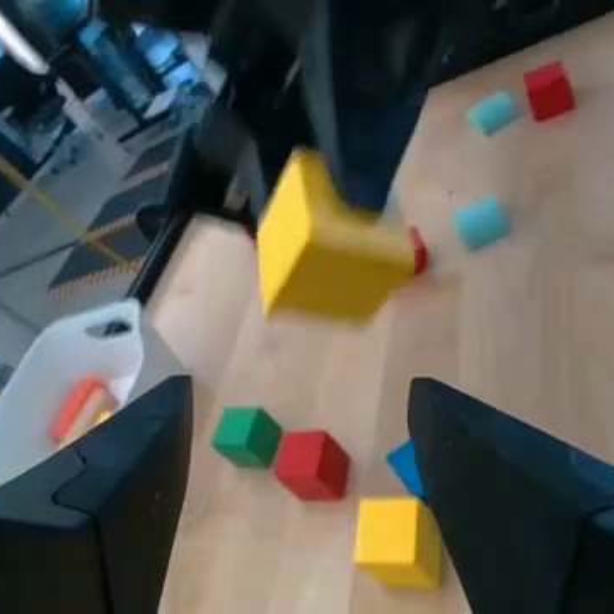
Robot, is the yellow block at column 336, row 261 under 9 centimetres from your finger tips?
Yes
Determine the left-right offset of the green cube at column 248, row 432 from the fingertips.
1.5 centimetres to the left
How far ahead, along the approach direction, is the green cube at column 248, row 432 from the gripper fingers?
Approximately 20.2 centimetres
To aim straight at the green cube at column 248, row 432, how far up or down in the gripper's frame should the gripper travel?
13.2 centimetres down
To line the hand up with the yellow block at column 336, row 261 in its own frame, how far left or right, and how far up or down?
0.9 centimetres to the right and 2.2 centimetres up
